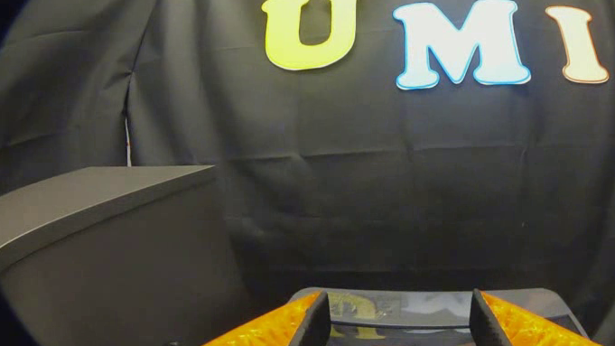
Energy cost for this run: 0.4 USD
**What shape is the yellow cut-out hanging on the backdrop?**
It is shaped like a letter U.

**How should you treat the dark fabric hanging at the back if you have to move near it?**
Move slowly and keep your fingers clear of it so that you don't snag the cloth or pull it down.

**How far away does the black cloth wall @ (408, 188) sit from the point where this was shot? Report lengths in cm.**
72.1 cm

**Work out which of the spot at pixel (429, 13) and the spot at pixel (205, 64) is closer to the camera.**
the spot at pixel (429, 13)

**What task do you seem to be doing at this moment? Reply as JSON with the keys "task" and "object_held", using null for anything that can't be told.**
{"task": null, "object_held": null}

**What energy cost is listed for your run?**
The listed energy cost is 0.4 USD.

